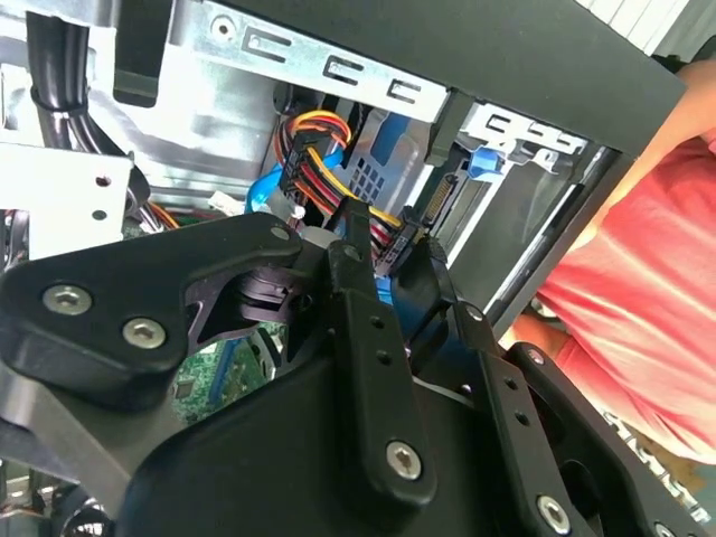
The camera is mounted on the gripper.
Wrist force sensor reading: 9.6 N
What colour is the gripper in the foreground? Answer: Mostly black
Compare the depth of the surface at (236, 162) and the surface at (161, 444); which is closer to the camera? Answer: the surface at (161, 444)
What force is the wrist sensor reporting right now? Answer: 9.6 N
Range to the black power connector at (392, 247)? No need to be exact. Write numbers in words. Answer: one hundred fifty-three millimetres
The surface at (407, 420) vs the surface at (543, 30): is the first one farther from the camera? Answer: no
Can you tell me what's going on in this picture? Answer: A black robotic gripper is reaching into an open computer case with colourful cables and a green circuit board, while a person in a coral-red top is nearby on the right.
The surface at (76, 154) — depth? No need to be exact. Write numbers in words. Answer: one hundred four millimetres
